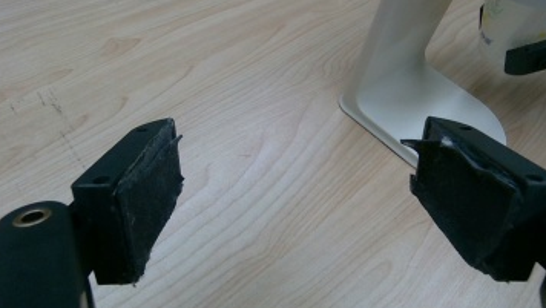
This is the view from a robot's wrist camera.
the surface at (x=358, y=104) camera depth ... 27.2 cm
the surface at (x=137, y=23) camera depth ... 32.9 cm
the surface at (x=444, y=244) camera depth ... 22.4 cm
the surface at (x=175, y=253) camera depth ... 20.6 cm
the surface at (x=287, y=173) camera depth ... 24.5 cm
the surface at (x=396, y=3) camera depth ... 20.7 cm
